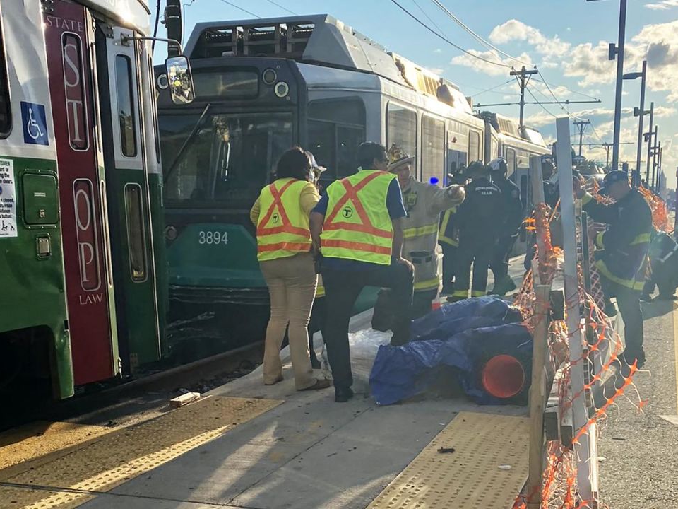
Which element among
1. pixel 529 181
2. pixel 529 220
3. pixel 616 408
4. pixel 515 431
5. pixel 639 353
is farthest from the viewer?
pixel 529 181

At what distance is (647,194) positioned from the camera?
1034 centimetres

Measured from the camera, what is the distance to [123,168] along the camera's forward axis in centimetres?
515

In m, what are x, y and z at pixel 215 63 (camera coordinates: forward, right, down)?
(7.74, -1.31, -2.03)

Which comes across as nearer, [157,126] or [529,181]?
[157,126]

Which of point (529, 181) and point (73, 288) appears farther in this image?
point (529, 181)

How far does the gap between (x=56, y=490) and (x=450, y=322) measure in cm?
330

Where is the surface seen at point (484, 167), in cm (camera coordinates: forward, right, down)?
(930, 183, -110)

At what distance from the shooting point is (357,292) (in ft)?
17.4

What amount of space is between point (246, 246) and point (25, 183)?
11.9ft

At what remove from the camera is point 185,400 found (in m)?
5.40

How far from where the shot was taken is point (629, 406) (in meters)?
5.39

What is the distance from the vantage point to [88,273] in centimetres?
467

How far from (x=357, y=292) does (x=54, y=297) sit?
6.78 feet

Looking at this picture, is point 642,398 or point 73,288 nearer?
point 73,288

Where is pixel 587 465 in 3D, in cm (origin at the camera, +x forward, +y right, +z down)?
(331, 111, 95)

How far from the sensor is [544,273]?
4.92 metres

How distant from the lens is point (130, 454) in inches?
170

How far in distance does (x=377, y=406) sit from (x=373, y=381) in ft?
0.62

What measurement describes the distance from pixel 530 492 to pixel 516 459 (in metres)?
0.82

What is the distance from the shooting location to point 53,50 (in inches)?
176

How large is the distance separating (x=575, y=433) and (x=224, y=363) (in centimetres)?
455

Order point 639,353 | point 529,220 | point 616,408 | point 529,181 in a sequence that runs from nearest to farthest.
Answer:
point 616,408, point 639,353, point 529,220, point 529,181
